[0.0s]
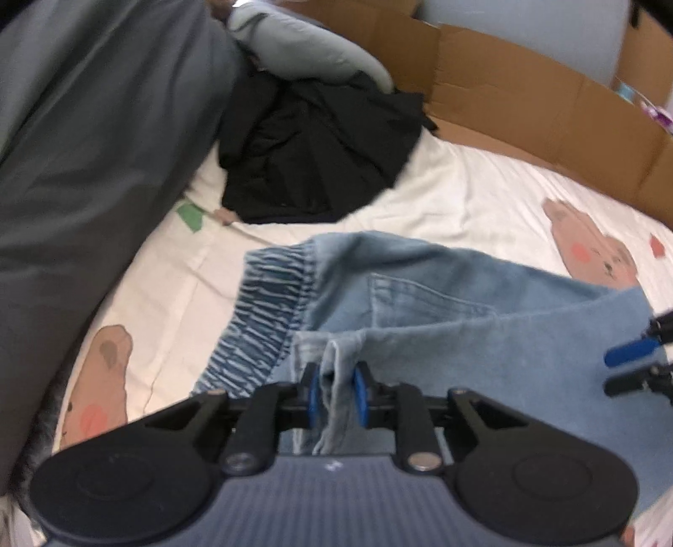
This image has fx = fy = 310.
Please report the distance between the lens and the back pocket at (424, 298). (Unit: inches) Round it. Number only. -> 9
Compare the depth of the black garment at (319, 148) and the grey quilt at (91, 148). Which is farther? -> black garment
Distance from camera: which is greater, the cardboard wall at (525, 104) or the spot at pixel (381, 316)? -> cardboard wall at (525, 104)
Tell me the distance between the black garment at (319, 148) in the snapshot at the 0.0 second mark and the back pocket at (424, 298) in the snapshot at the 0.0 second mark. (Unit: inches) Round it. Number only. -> 8
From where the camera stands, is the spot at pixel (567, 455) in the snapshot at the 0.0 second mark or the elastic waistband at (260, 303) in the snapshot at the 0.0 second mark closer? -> spot at pixel (567, 455) in the snapshot at the 0.0 second mark
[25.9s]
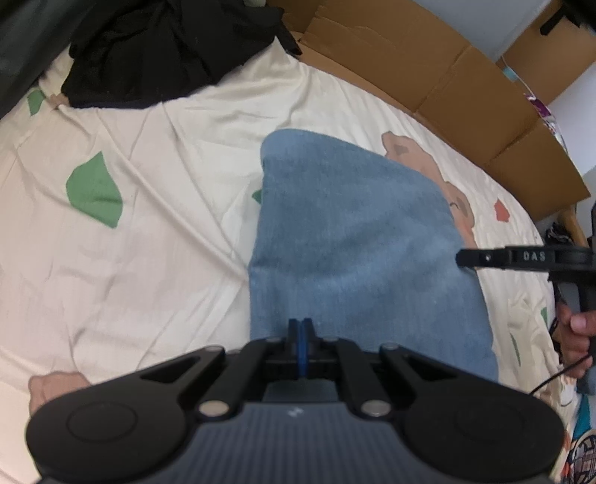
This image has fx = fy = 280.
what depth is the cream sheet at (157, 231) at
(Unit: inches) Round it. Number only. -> 8
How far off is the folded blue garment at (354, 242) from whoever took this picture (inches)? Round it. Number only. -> 7
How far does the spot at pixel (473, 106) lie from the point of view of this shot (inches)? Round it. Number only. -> 16
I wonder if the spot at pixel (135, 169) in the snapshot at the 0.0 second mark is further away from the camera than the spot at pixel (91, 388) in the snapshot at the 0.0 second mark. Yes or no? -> yes
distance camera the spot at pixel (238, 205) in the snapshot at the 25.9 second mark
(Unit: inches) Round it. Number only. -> 9
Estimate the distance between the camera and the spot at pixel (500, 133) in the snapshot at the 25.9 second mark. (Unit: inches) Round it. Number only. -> 16
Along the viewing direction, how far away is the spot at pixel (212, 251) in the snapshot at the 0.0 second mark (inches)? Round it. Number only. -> 12
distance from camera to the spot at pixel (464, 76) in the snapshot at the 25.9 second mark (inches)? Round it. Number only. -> 14
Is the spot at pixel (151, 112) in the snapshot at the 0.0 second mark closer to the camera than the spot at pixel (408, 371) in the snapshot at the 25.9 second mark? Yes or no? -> no
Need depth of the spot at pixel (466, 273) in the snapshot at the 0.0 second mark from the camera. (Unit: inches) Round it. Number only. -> 10
